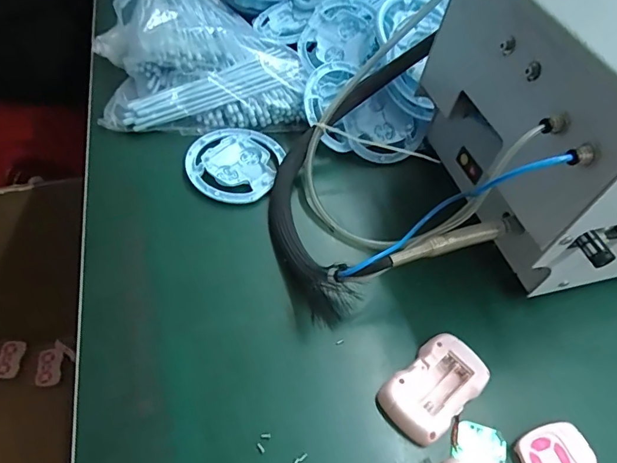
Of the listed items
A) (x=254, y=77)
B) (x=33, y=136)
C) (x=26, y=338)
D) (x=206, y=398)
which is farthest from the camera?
(x=26, y=338)

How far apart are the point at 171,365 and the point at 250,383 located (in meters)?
0.067

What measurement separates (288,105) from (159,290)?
10.04 inches

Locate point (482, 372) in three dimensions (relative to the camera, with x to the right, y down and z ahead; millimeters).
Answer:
(136, 111, 352)

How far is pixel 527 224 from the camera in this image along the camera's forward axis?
36.9 centimetres

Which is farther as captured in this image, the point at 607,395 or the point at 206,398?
the point at 607,395

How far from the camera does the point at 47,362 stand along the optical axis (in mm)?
979

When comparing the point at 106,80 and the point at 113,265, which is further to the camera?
the point at 106,80

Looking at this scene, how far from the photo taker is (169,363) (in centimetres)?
35.3

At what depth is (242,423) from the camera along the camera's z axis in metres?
0.321

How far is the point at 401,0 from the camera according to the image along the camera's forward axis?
536 millimetres

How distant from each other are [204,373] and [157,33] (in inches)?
14.72

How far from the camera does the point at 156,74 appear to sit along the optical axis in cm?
54.7

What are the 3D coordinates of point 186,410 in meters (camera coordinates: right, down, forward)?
(-0.093, 0.136, 0.328)

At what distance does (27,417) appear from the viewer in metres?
0.942

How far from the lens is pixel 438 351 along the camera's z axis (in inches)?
14.16

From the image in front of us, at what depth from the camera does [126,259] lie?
40.2 centimetres

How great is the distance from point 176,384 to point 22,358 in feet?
2.812

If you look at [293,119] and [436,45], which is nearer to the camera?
[436,45]

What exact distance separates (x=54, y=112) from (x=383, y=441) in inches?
30.27

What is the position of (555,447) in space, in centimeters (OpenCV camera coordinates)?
(18.3, 16.1, 33.1)

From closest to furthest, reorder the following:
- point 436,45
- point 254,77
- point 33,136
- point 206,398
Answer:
point 206,398, point 436,45, point 254,77, point 33,136

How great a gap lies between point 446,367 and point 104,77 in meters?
0.493
